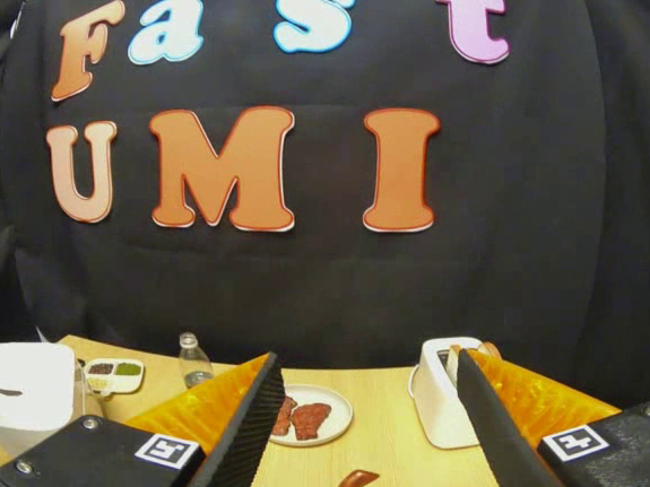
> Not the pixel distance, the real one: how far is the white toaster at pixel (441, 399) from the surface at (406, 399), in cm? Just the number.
23.0
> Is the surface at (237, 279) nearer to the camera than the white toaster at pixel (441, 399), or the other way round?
white toaster at pixel (441, 399)
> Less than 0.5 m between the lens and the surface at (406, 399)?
no
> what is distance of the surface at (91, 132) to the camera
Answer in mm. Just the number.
793
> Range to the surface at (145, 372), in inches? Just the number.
30.7
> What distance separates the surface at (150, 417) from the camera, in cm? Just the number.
9.6
